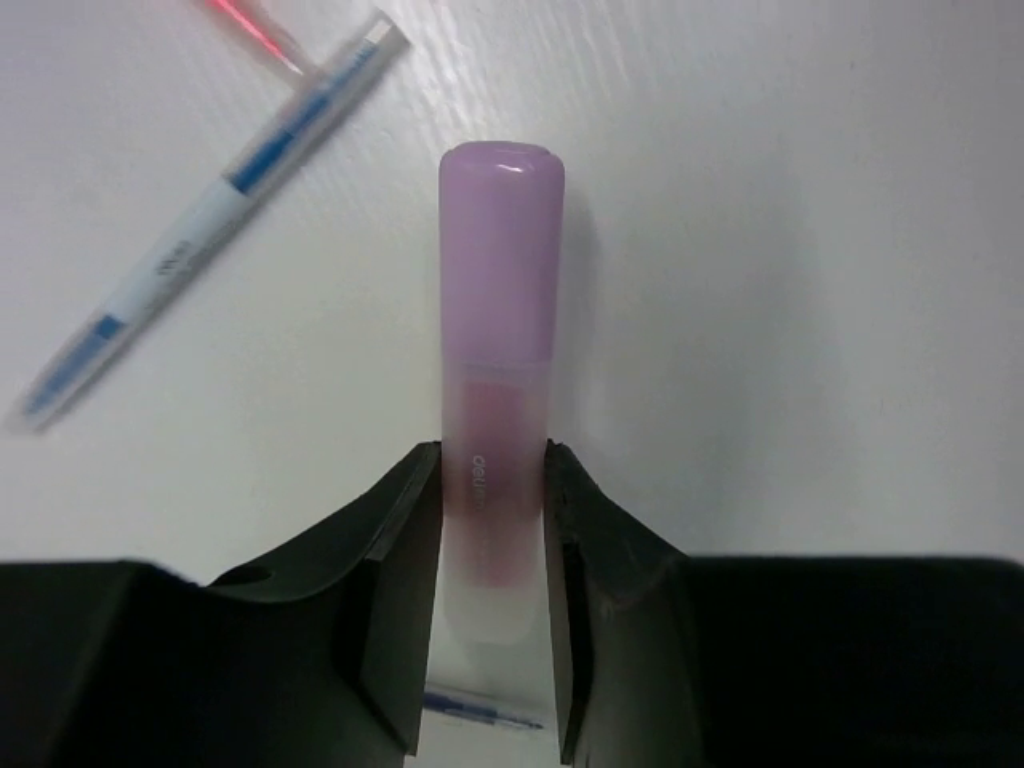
Tell me the width of the purple highlighter in the real world. No need to be exact. Say it as you would aloud.
twenty-two millimetres
How far is the purple highlighter from me, looking through this camera? No need to be exact. Say it as you would aloud.
one hundred twelve millimetres
depth from camera for the blue-and-white pen seen at <194, 239>
No need to be exact. Say it as you would aloud.
one hundred fifty-eight millimetres
